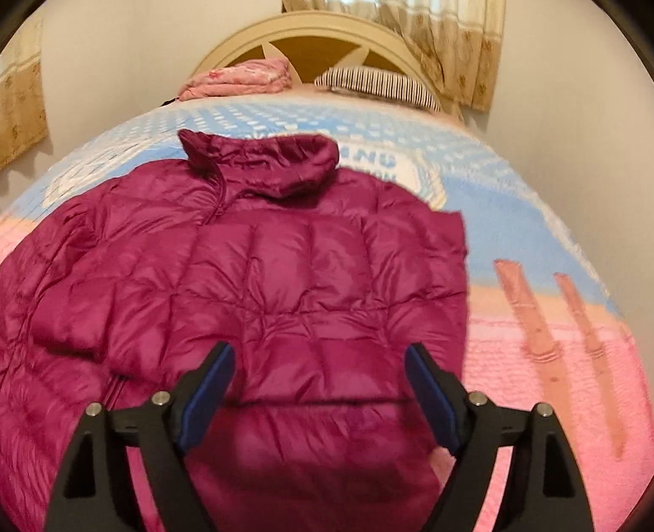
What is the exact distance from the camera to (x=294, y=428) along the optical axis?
4.30 inches

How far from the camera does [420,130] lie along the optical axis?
27.01 inches

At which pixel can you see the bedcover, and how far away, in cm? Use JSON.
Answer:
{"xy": [538, 225], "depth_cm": 36.4}

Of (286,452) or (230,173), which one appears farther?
(230,173)

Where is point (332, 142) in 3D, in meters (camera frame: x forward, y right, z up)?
(0.273, 0.007, 0.141)

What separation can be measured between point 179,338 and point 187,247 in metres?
0.085

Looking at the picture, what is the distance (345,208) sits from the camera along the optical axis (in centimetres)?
25.0

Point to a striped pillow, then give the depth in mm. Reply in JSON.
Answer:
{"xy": [376, 85], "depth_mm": 1047}

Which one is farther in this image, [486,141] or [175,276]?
[486,141]

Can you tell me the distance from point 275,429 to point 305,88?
152.6 cm

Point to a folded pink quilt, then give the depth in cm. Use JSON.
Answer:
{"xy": [241, 78], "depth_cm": 97.3}

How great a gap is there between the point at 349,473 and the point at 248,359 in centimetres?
8.0

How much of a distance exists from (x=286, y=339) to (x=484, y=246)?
10.40 inches

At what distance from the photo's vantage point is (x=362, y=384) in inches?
4.93

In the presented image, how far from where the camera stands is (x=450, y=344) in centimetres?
14.7

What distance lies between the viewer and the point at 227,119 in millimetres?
581

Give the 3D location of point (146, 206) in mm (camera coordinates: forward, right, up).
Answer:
(217, -186, 63)

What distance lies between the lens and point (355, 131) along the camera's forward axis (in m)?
0.551

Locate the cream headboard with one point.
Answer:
(308,34)

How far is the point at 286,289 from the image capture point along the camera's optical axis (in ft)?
0.549

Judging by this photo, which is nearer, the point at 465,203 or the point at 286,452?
the point at 286,452
